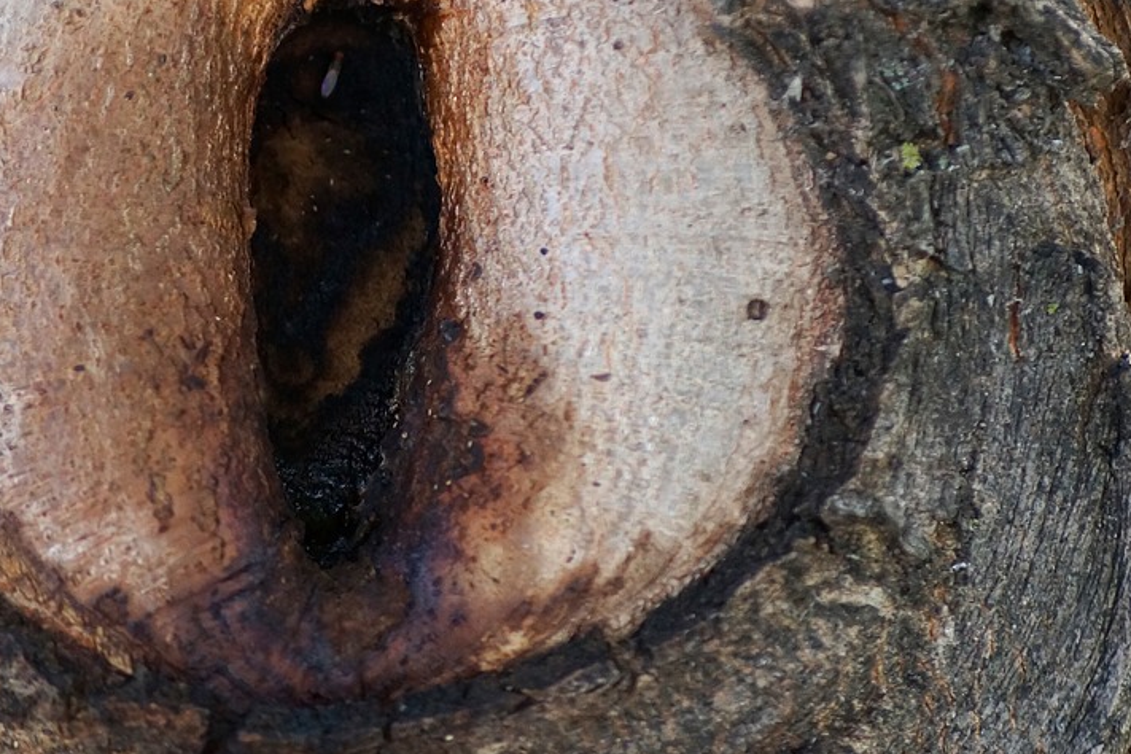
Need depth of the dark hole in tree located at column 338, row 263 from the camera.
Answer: 27 cm.
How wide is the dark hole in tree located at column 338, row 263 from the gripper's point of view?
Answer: 3 cm.
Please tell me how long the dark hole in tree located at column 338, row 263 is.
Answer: 9 cm.
